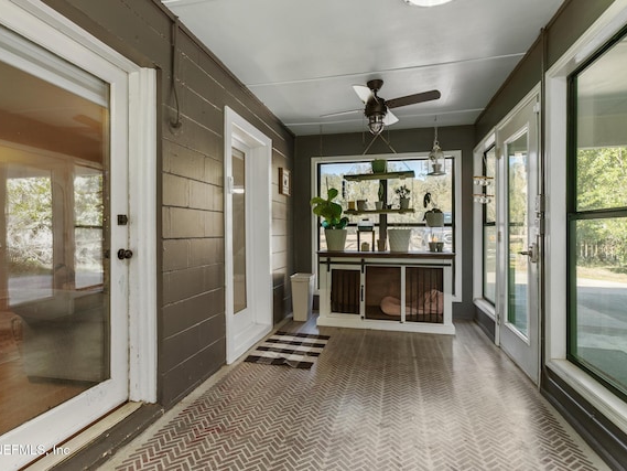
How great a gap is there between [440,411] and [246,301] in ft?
7.60

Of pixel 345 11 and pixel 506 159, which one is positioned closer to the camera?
pixel 345 11

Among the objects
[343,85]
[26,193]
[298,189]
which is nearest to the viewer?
[26,193]

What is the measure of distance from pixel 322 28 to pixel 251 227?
2.21m

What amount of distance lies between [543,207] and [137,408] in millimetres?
2801

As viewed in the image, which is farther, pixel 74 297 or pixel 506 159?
pixel 506 159

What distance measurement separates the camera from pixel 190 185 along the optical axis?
244 centimetres

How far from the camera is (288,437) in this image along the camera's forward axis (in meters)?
1.93

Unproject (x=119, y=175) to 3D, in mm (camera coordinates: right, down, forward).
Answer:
(-1103, -338, 2003)

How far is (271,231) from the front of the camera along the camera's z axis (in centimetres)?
404

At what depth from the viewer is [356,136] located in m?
4.85

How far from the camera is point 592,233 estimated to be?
2057 mm

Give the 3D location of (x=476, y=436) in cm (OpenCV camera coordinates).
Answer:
(88, 108, 197)

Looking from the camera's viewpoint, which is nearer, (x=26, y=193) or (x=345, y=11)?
(x=26, y=193)

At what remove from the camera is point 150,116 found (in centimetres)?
208

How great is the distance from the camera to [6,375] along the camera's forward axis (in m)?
1.45

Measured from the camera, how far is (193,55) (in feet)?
8.17

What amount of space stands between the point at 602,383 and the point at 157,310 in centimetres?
250

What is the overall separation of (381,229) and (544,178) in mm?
2490

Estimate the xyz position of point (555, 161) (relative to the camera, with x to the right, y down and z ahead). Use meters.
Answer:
(1.52, -0.46, 2.30)

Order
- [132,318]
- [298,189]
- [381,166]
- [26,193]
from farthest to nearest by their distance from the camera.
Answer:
[298,189] → [381,166] → [132,318] → [26,193]

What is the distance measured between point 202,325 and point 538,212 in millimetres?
2462

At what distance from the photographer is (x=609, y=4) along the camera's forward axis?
174 cm
